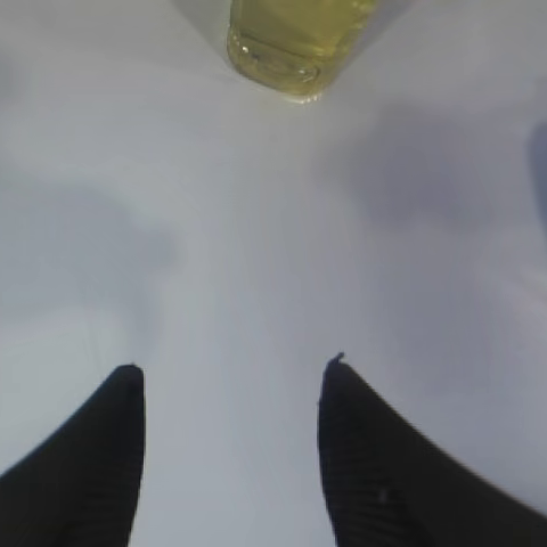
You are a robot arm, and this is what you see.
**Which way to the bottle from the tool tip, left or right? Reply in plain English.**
I'm going with right.

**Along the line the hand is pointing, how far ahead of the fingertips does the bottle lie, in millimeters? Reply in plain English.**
Still 193 millimetres.

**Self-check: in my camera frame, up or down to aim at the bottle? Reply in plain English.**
Move up in the image.

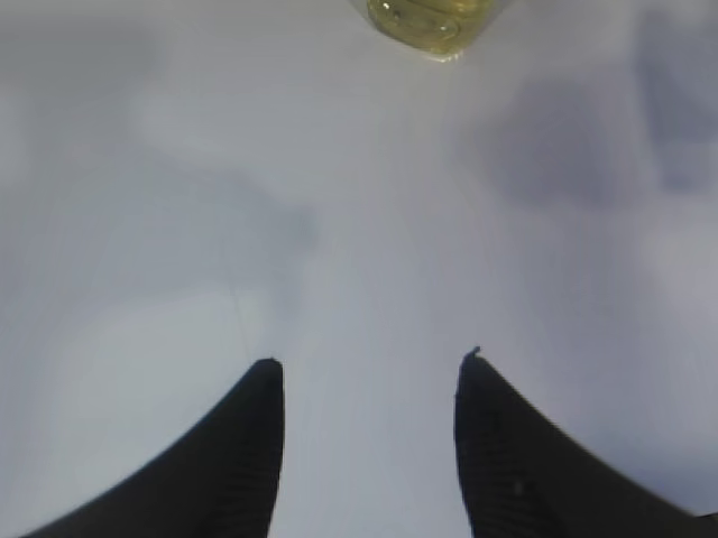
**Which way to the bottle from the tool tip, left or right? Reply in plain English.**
I'm going with right.

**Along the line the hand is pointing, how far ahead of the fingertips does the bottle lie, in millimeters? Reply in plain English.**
Still 203 millimetres.

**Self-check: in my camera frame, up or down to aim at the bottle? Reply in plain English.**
Move up in the image.

